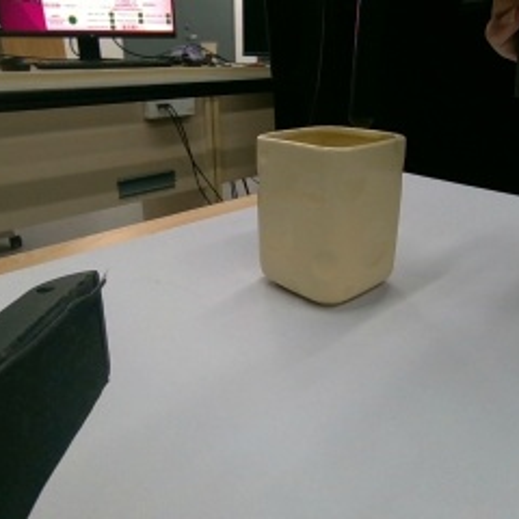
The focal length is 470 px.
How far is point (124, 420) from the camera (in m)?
0.225
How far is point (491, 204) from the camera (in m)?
0.543
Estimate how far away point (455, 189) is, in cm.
60.3
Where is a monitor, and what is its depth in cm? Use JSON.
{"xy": [120, 24], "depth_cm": 162.9}
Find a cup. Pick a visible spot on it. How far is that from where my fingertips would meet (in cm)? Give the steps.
Where the fingertips would meet: pixel (317, 290), depth ≈ 11.4 cm
Cup: pixel (329, 167), depth ≈ 28.0 cm
Ahead = object depth - fingertip depth = 28.0 - 11.4 = 16.6 cm
Right of the fingertips ≈ 2.1 cm
Down from the fingertips ≈ -6.2 cm
Straight-line distance = √(ahead² + right² + down²) = √(16.6² + 2.1² + (-6.2)²) = 17.8 cm
